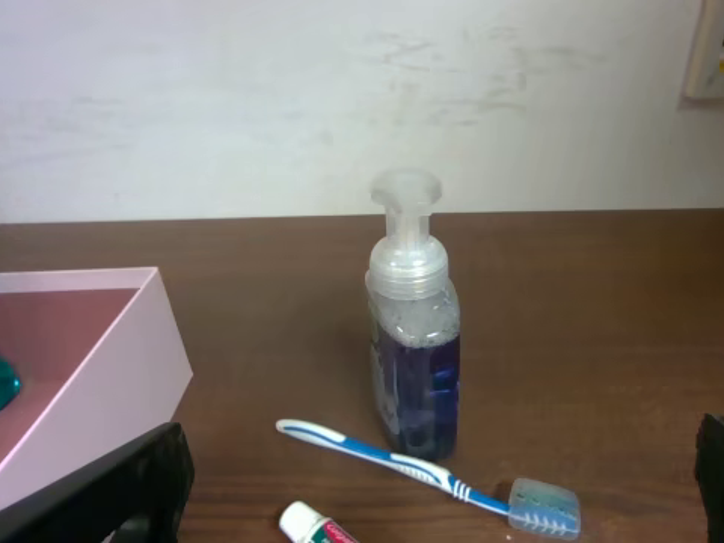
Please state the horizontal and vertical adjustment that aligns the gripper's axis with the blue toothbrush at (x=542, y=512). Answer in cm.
Right by 5.9 cm; down by 14.5 cm
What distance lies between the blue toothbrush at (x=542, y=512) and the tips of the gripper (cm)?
About 18.8 cm
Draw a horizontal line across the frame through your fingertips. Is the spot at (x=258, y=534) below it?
Yes
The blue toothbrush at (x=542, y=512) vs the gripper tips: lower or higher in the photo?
Lower
